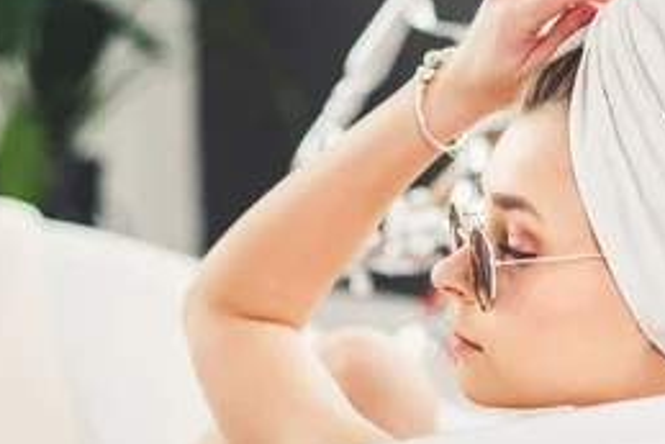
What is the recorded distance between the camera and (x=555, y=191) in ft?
4.44

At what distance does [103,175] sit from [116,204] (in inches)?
3.6

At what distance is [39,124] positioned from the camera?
3675 millimetres

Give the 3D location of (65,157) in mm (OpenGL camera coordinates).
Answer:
(-492, 118, -3723)

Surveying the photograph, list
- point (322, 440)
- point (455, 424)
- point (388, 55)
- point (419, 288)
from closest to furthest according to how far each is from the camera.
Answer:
point (322, 440) → point (455, 424) → point (388, 55) → point (419, 288)

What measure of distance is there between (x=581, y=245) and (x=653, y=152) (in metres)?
0.09

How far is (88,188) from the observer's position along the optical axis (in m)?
3.77

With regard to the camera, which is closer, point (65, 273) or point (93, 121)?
point (65, 273)

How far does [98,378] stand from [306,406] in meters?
1.12

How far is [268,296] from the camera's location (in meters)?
1.63

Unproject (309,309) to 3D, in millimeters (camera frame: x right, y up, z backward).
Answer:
(-19, -72, -1641)

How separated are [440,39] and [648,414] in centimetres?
243

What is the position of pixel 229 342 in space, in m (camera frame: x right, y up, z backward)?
(-0.08, -0.10, -1.63)

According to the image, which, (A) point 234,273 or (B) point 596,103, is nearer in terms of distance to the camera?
(B) point 596,103

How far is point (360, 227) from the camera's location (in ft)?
5.25

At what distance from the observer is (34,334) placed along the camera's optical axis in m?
2.64

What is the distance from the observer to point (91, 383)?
8.75 ft

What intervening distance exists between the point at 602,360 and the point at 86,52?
2.42 metres

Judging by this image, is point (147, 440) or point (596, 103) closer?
point (596, 103)

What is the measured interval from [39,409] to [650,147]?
4.89 ft

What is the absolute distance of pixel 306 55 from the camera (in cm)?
392

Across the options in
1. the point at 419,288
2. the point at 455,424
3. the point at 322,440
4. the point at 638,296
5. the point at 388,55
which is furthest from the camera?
the point at 419,288

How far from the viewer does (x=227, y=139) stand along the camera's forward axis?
4169mm
